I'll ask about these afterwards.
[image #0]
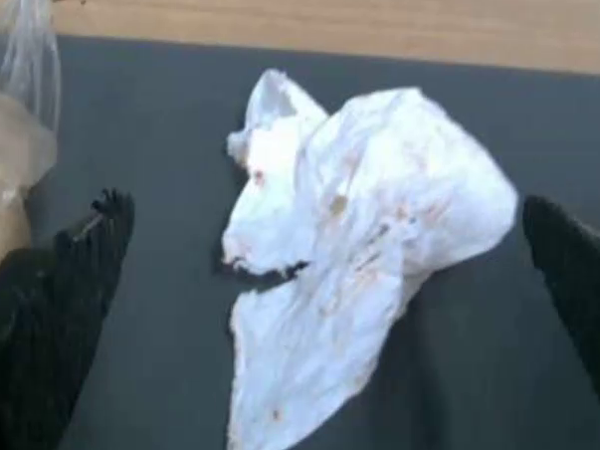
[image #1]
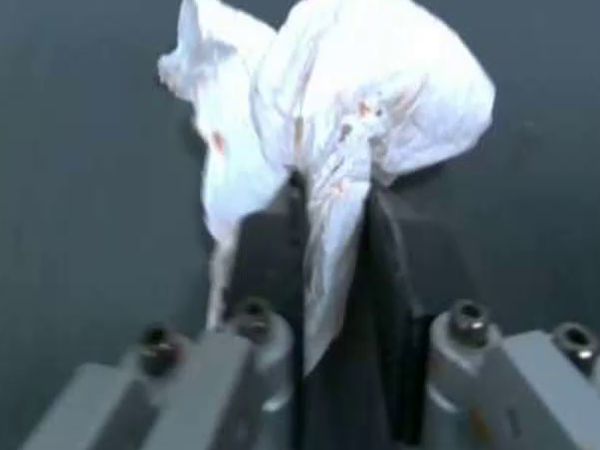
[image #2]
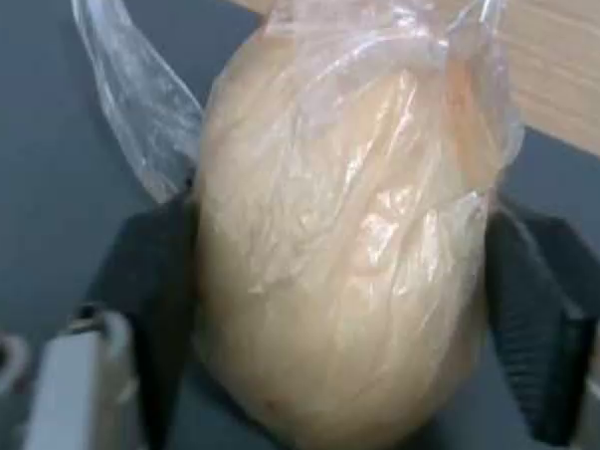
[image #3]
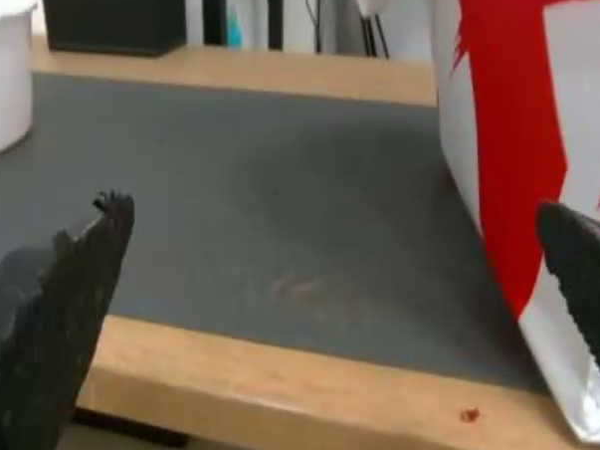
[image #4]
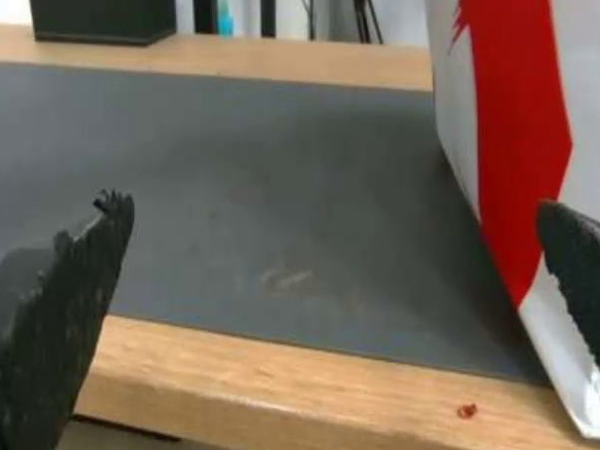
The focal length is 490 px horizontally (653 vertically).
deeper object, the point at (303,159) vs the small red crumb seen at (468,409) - The point at (303,159)
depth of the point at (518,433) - 218 millimetres
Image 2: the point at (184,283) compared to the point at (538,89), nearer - The point at (184,283)
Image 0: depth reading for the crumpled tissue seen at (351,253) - 144 millimetres
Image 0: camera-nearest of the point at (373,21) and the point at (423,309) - The point at (423,309)
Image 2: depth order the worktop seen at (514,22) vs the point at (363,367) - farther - The worktop seen at (514,22)
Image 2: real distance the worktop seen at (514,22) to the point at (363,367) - 186 millimetres
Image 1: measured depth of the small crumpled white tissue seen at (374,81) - 117 millimetres
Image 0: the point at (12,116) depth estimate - 129 millimetres
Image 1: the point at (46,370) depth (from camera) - 110 millimetres
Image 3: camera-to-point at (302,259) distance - 325 millimetres
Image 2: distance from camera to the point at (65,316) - 114 millimetres
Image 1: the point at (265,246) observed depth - 98 millimetres
